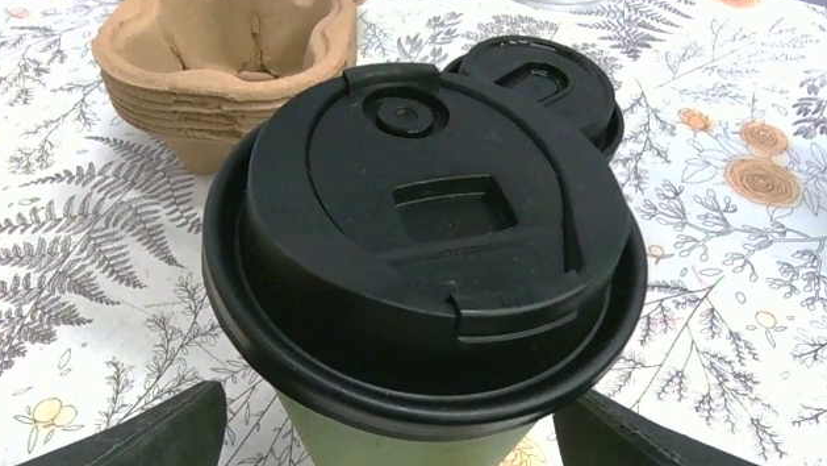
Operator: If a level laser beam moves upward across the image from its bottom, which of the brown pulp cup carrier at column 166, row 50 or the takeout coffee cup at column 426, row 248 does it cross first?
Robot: the takeout coffee cup
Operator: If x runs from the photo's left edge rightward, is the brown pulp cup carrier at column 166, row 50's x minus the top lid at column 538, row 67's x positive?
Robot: no
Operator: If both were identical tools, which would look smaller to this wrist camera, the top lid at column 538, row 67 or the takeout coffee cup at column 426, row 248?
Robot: the top lid
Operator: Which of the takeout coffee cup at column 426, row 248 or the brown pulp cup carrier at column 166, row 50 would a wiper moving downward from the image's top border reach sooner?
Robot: the brown pulp cup carrier
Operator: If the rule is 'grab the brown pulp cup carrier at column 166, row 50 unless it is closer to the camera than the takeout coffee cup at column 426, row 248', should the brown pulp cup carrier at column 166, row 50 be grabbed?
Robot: yes
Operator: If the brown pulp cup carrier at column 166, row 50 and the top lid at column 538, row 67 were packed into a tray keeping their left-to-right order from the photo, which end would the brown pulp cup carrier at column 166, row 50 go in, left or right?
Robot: left
